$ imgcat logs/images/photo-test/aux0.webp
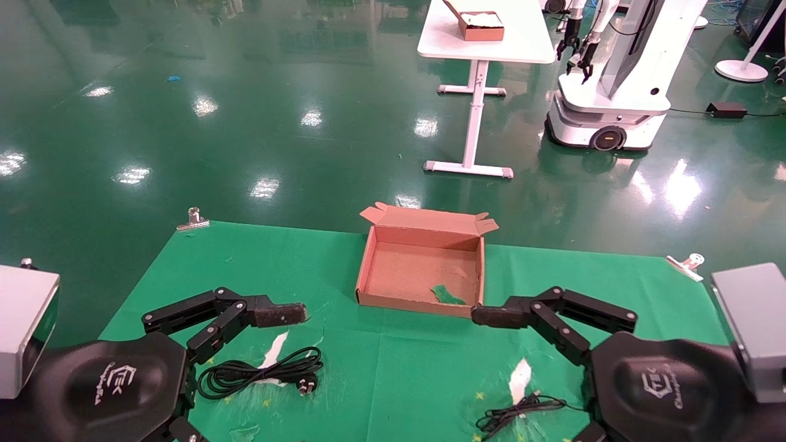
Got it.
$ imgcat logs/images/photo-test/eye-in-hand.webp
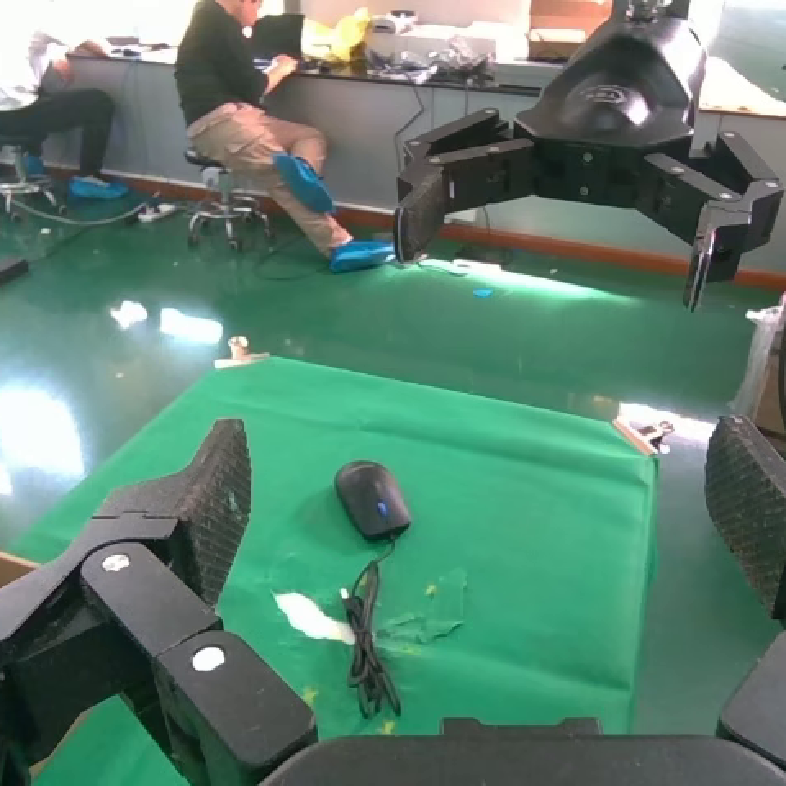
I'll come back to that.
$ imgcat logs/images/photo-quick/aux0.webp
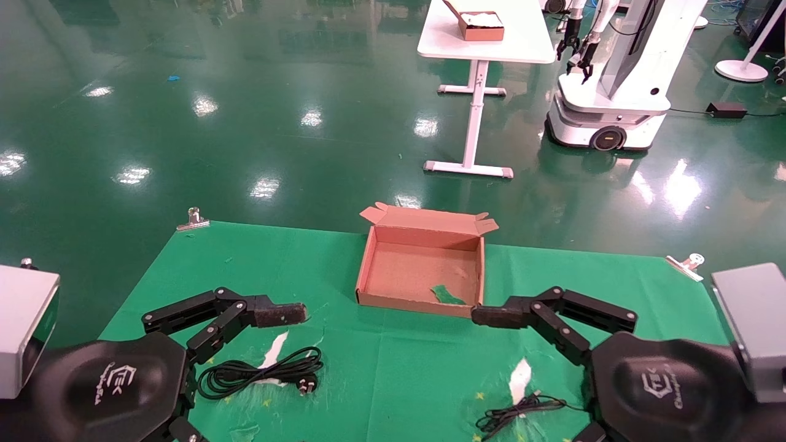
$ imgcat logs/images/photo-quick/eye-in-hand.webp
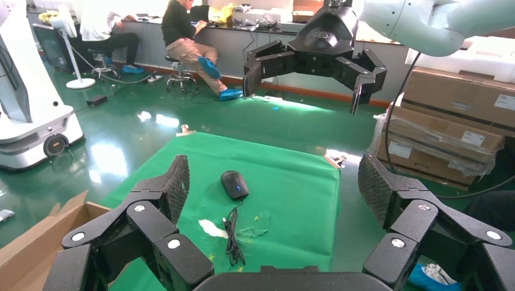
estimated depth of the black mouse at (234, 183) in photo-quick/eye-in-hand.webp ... 0.692 meters.
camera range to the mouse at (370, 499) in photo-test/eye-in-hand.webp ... 0.689 meters.
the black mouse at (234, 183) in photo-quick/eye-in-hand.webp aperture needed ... 0.057 meters.
